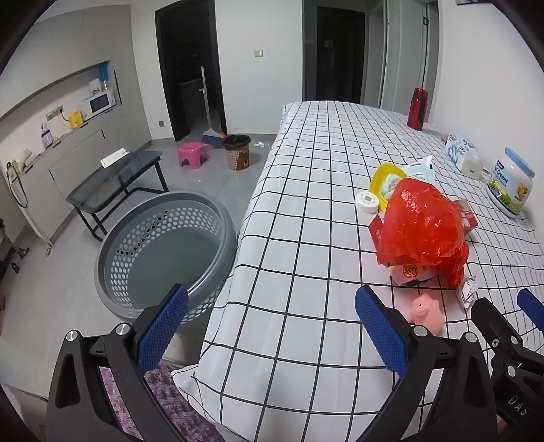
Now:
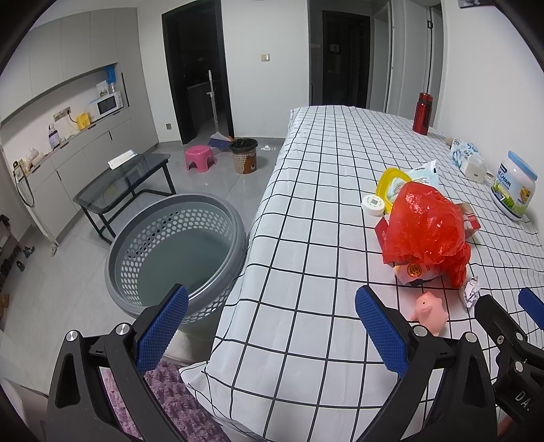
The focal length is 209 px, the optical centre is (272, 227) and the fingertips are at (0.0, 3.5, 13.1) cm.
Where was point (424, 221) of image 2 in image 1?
[421, 220]
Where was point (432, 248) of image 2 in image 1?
[430, 248]
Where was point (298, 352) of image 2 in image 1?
[288, 358]
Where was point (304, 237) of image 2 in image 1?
[294, 236]
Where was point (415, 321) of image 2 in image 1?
[412, 323]
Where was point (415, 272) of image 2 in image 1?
[411, 273]
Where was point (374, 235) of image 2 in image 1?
[368, 233]
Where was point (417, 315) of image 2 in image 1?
[413, 317]
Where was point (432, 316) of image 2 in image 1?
[429, 318]
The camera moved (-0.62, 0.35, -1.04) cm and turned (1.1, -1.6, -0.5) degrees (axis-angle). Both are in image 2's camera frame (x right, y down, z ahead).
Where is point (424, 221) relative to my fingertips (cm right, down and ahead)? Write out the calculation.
In image 1: (421, 220)
Lens distortion: too large to triangulate
Depth by eye ≈ 14.6 cm
Right of the camera ≈ 13.2 cm
Down from the camera ≈ -0.5 cm
Offset = (right, down, depth) - fingertips = (13.2, -0.5, 14.6) - (0.0, 3.5, 13.1) = (13.2, -4.0, 1.5) cm
Between the fingers? no
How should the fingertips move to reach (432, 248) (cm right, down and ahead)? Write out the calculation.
In image 1: (430, 248)
Lens distortion: too large to triangulate
Depth by eye ≈ 14.2 cm
Right of the camera ≈ 14.0 cm
Down from the camera ≈ 1.8 cm
Offset = (right, down, depth) - fingertips = (14.0, 1.8, 14.2) - (0.0, 3.5, 13.1) = (14.0, -1.7, 1.1) cm
Between the fingers? no
